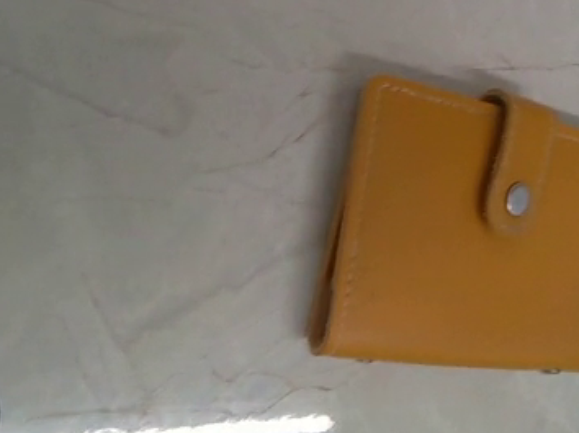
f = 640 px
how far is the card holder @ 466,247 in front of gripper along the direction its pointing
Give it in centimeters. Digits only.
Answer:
8.4
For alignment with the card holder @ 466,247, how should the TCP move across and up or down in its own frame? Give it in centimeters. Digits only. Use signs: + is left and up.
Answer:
[-4.7, -3.3]
